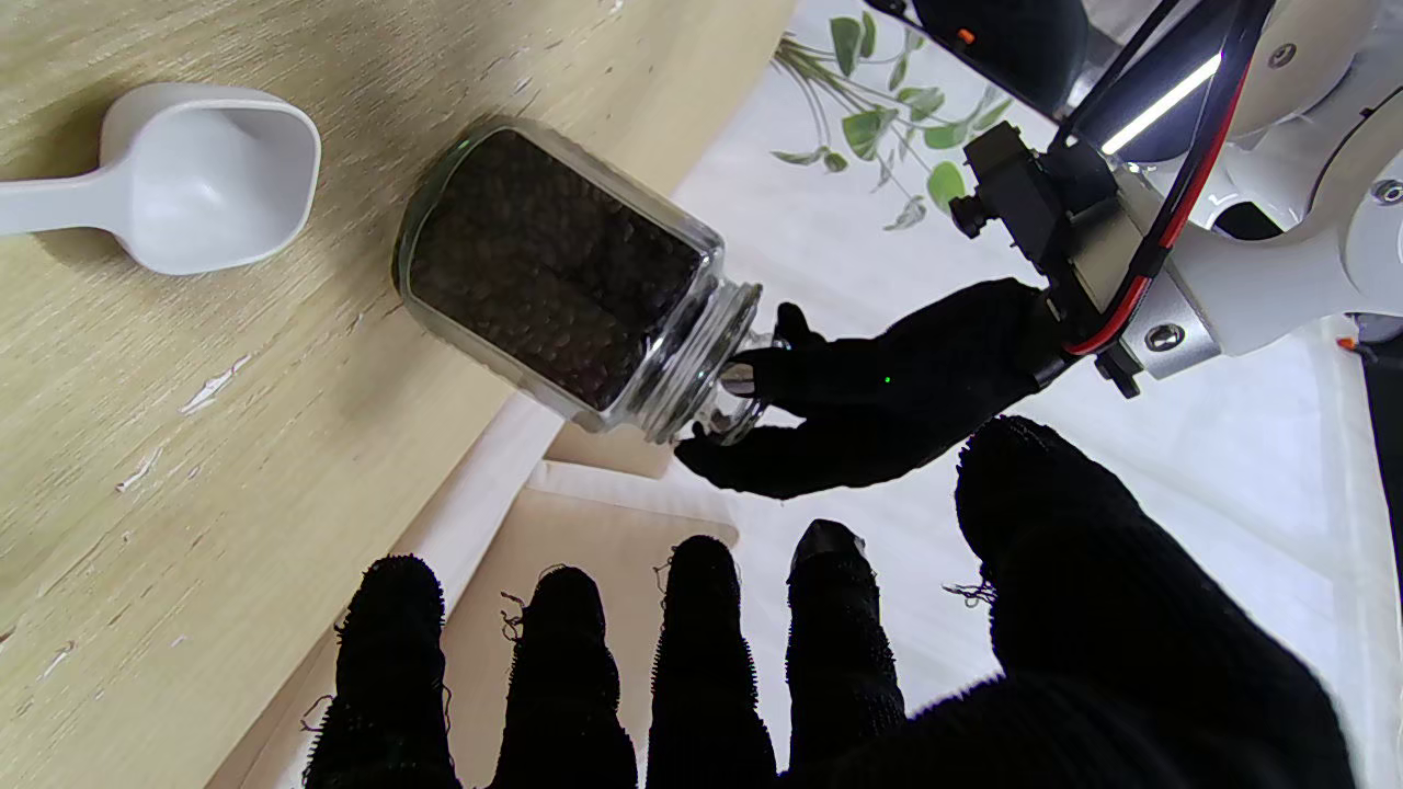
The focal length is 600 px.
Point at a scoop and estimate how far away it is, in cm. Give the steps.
Position in the image: (197, 181)
Opposite edges: (153, 271), (167, 83)
Size in the image = √((167 - 153)² + (271 - 83)²) = 189 px
True size ≈ 4.1 cm
Distance from the camera = focal length × true size / size in the image = 600 × 4.1 / 189 = 13.0 cm
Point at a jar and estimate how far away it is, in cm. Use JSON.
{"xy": [547, 275], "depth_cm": 25.2}
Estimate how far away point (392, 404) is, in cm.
35.6
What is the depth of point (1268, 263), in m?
0.191
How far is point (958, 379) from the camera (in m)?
0.248
